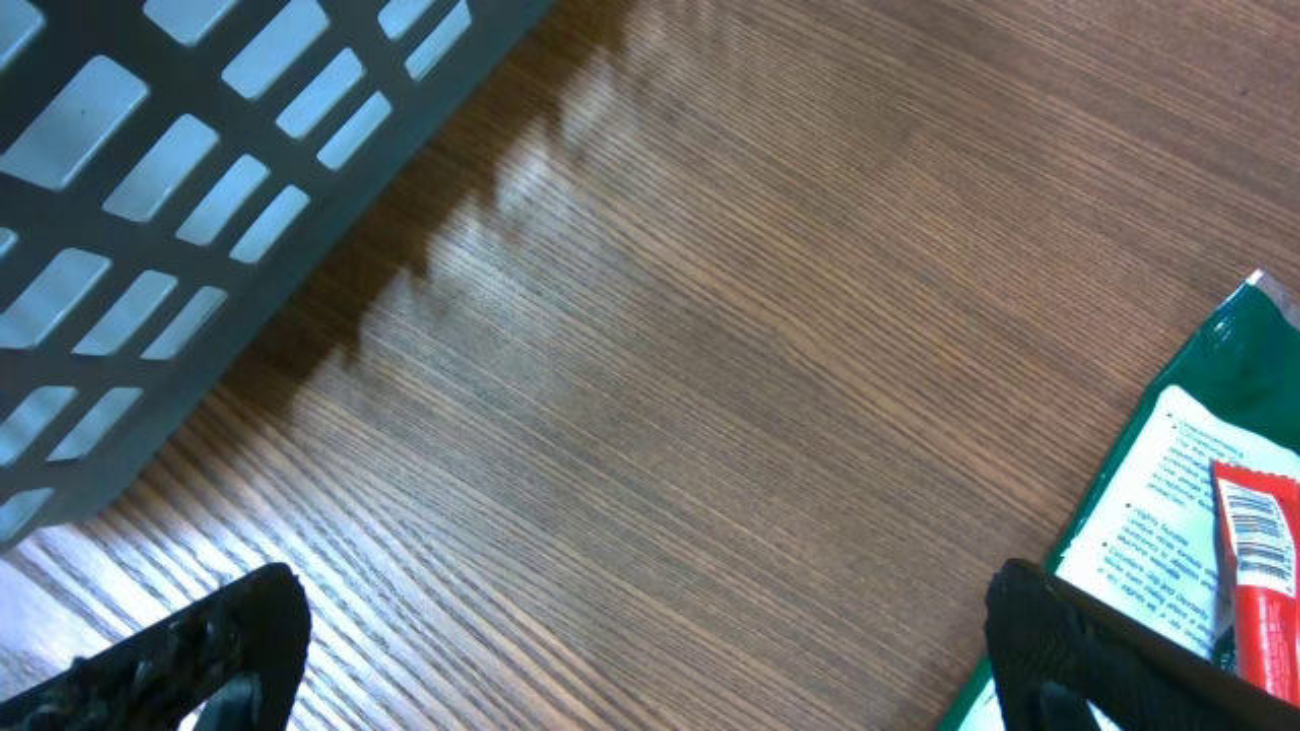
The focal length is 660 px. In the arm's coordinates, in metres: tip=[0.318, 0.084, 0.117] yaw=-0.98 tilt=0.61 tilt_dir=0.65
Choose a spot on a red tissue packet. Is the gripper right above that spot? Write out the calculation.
Red tissue packet: at (1256, 496)
Where the gripper would land: (664, 526)
Gap right in the image ~ 0.183 m
Gap up in the image ~ 0.012 m
Image right, in the arm's axes = (cos(yaw), sin(yaw)) = (cos(-0.98), sin(-0.98)) = (0.557, -0.830)
Image up, in the arm's axes = (-sin(yaw), cos(yaw)) = (0.830, 0.557)
Move = gap right * image right + gap up * image up = 0.183 * (0.557, -0.830) + 0.012 * (0.830, 0.557) = (0.112, -0.145) m
New position = tip + move = (0.318, 0.084) + (0.112, -0.145) = (0.430, -0.061) m
Distance to move = sqrt(0.112**2 + (-0.145)**2) = 0.183 m
Lined up (within 0.02 m)? 0.183 >= 0.02, so no
